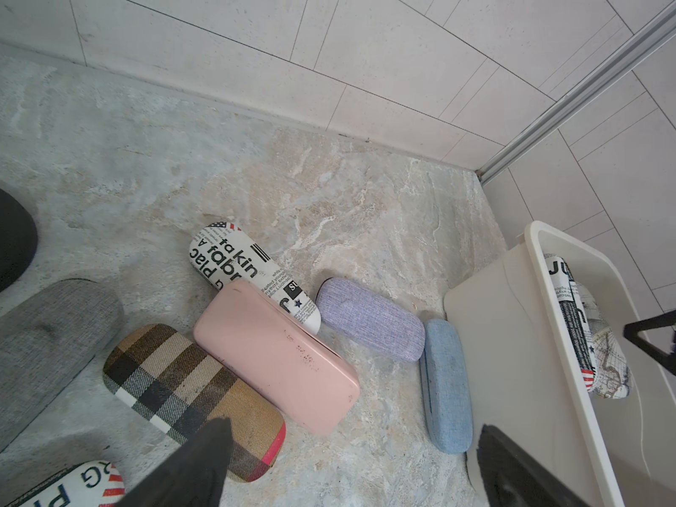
To line the gripper up with the pink case @ <275, 356>, it needs to move three inches left.
Right now, the plaid case @ <191, 395> is eight inches from the gripper tips.
The pink case @ <275, 356> lies at roughly ten inches from the camera.
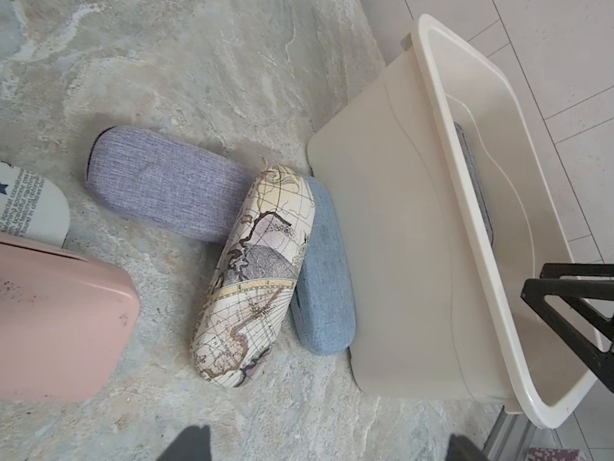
To line the gripper up with the map-print case @ <252, 281>, it needs to move two inches left.
Right now, the light blue fabric case @ <323, 281> is ten inches from the gripper tips.
The map-print case @ <252, 281> lies at roughly eleven inches from the camera.
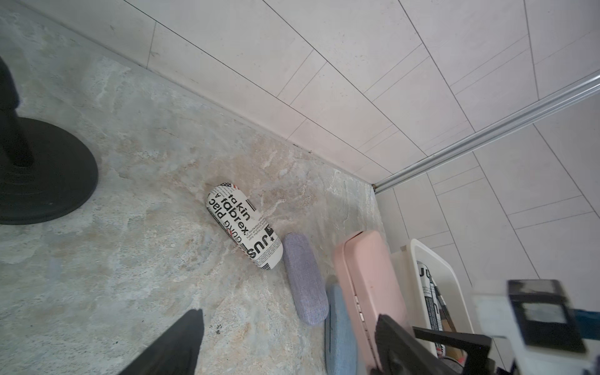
To line the gripper up with the light blue case @ <337, 324>, it needs to move three inches right.
Right now, the lavender case @ <305, 279> is twelve inches from the gripper tips.
The light blue case @ <337, 324> lies at roughly sixteen inches from the camera.
